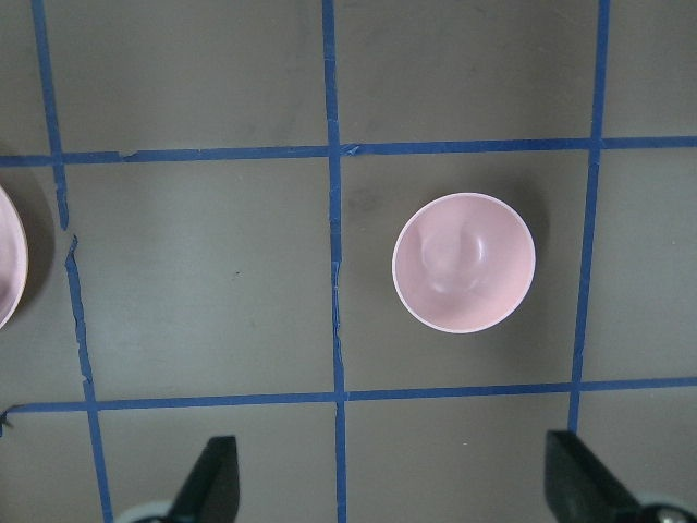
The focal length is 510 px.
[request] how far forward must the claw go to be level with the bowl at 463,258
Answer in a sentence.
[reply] The bowl at 463,258 lies ahead of the gripper tips, along the gripper axis, by 31.4 cm.
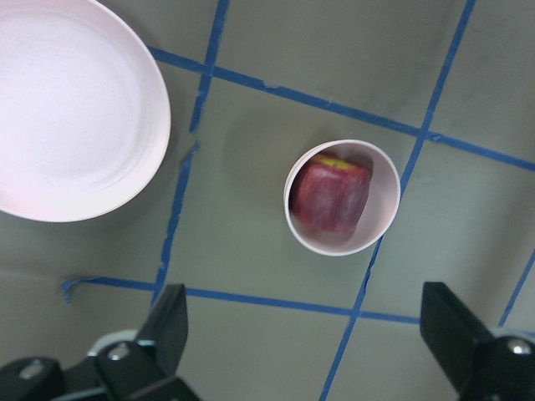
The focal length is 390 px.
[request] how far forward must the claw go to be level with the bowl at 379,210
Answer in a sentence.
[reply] The bowl at 379,210 lies ahead of the gripper tips, along the gripper axis, by 25.4 cm.
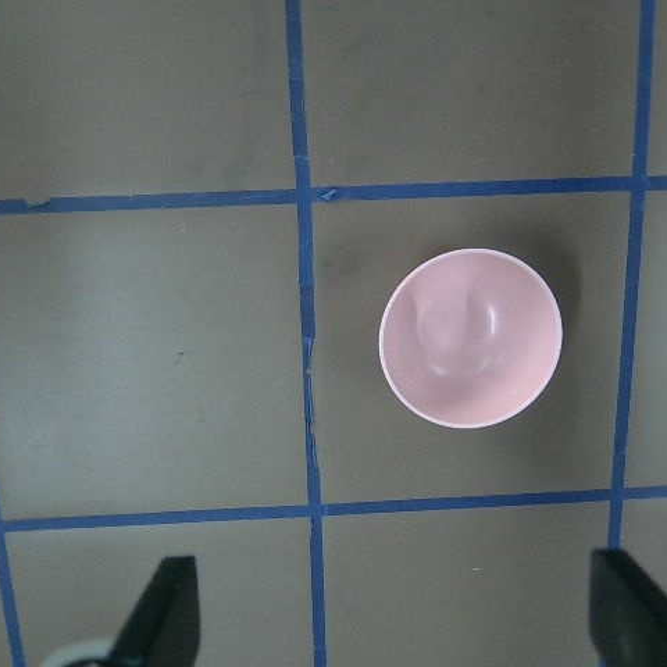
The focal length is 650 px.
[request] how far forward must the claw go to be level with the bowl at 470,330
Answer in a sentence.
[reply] The bowl at 470,330 lies ahead of the gripper tips, along the gripper axis, by 31.1 cm.
